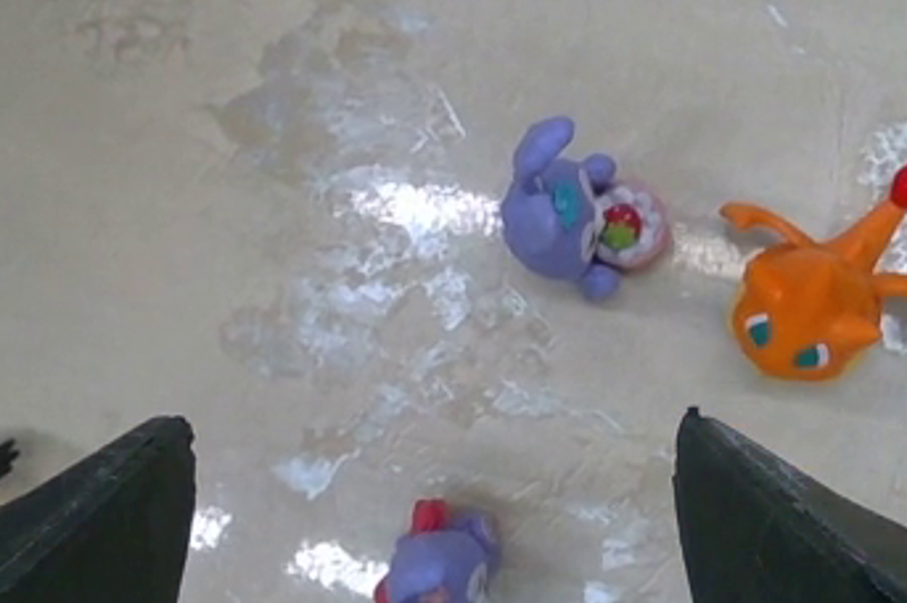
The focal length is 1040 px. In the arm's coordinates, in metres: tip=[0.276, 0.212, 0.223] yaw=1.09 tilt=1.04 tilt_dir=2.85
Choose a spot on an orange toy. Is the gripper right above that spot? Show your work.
Orange toy: at (807, 310)
Going straight down, the gripper lands at: (627, 448)
Offset right in the picture: about 0.057 m
Offset up in the picture: about 0.035 m
Picture right, in the arm's axes = (cos(yaw), sin(yaw)) = (cos(1.09), sin(1.09)) = (0.462, 0.887)
Picture up, in the arm's axes = (-sin(yaw), cos(yaw)) = (-0.887, 0.462)
Move = offset right * picture right + offset up * picture up = 0.057 * (0.462, 0.887) + 0.035 * (-0.887, 0.462) = (-0.005, 0.067) m
Target = tip + move = (0.276, 0.212) + (-0.005, 0.067) = (0.271, 0.279) m
Length of the move = sqrt((-0.005)^2 + 0.067^2) = 0.067 m
Lined up (within 0.02 m)? 0.067 >= 0.02, so no
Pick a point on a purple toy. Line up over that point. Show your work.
Purple toy: at (445, 562)
Going straight down, the gripper lands at: (627, 448)
Offset right in the picture: about -0.039 m
Offset up in the picture: about -0.031 m
Picture right, in the arm's axes = (cos(yaw), sin(yaw)) = (cos(1.09), sin(1.09)) = (0.462, 0.887)
Picture up, in the arm's axes = (-sin(yaw), cos(yaw)) = (-0.887, 0.462)
Move = offset right * picture right + offset up * picture up = -0.039 * (0.462, 0.887) + (-0.031) * (-0.887, 0.462) = (0.009, -0.049) m
Target = tip + move = (0.276, 0.212) + (0.009, -0.049) = (0.285, 0.163) m
Length of the move = sqrt(0.009^2 + (-0.049)^2) = 0.050 m
Lined up already (within 0.02 m)? 0.050 >= 0.02, so no
